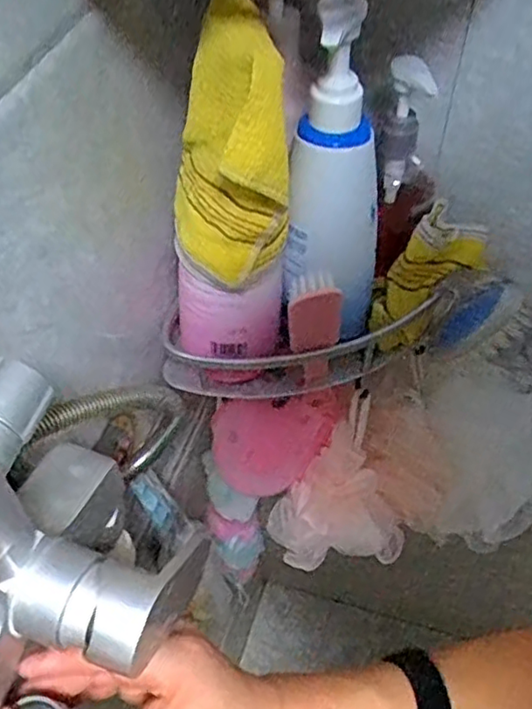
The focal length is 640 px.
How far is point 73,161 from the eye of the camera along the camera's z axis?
319 millimetres

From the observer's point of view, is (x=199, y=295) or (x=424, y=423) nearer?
(x=199, y=295)

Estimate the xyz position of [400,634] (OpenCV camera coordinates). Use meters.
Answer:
(0.258, 0.538, 1.191)

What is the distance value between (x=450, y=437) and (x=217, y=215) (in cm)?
28.0

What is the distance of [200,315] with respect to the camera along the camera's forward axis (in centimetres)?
42.4

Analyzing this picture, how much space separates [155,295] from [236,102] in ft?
0.544

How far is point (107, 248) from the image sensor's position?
369 millimetres

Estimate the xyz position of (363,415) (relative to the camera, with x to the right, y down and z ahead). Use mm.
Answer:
(78, 48, 500)

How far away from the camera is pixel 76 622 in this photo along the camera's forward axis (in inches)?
10.40

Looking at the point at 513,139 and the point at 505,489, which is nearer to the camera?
the point at 513,139

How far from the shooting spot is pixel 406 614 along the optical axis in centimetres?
116.6

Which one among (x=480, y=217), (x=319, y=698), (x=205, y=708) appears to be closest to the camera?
(x=205, y=708)

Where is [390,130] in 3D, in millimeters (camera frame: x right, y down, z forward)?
(77, -138, 398)

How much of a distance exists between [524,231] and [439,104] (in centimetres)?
11.7

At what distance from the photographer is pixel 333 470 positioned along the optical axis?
0.498 m

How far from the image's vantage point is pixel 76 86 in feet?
1.007

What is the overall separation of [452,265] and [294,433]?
6.87 inches

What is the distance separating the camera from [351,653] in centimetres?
121.1

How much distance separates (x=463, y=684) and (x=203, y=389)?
0.253 meters

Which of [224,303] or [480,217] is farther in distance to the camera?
[480,217]

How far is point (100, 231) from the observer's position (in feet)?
1.174

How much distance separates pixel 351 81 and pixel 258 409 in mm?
246

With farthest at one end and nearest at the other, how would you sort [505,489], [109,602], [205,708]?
[505,489] > [205,708] > [109,602]
